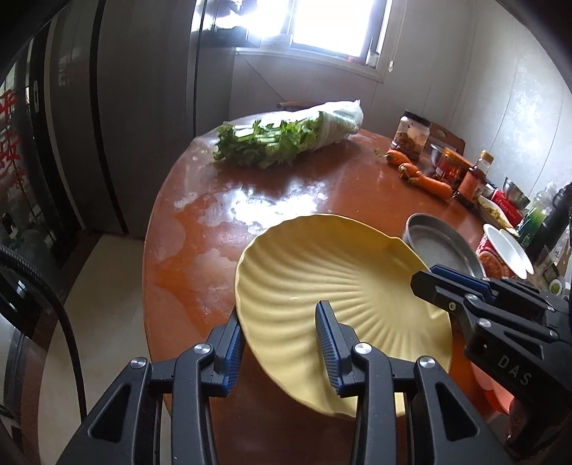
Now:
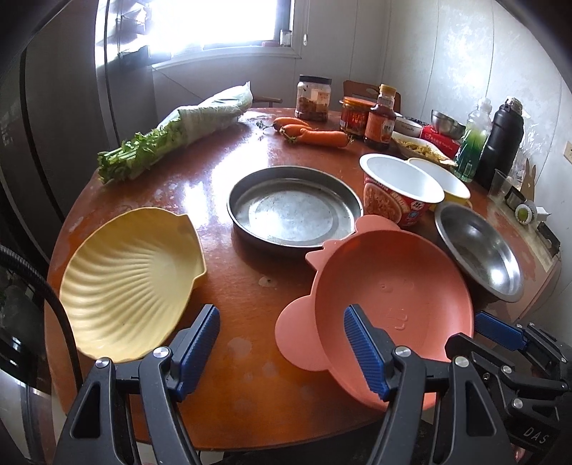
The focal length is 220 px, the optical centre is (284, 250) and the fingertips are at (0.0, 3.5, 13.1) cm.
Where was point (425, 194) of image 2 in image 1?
[518, 270]
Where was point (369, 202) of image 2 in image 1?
[482, 266]
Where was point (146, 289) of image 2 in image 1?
[366, 313]
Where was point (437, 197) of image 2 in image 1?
[523, 274]
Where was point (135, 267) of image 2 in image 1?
[338, 281]
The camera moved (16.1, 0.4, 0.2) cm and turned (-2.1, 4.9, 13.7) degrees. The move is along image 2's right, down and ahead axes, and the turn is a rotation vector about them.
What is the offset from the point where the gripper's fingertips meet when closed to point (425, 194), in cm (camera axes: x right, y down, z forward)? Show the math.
Same point in image 1: (518, 270)
Lens distortion: too large to triangulate
Depth by eye ~ 22.6 cm
Right of the camera ~ 17.7 cm
Down from the camera ~ -6.9 cm
Offset = (right, down, depth) - fingertips = (17.7, -6.9, 22.6) - (0.0, 3.5, 13.1) = (17.7, -10.4, 9.5) cm
Would the fingertips close on that exact spot? no
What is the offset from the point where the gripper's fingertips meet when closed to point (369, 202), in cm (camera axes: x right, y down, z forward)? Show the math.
Same point in image 1: (482, 266)
Lens distortion: too large to triangulate
Depth by eye ~ 23.7 cm
Right of the camera ~ 9.9 cm
Down from the camera ~ -5.5 cm
Offset = (right, down, depth) - fingertips = (9.9, -5.5, 23.7) - (0.0, 3.5, 13.1) = (9.9, -9.0, 10.6) cm
Would the fingertips close on that exact spot? no
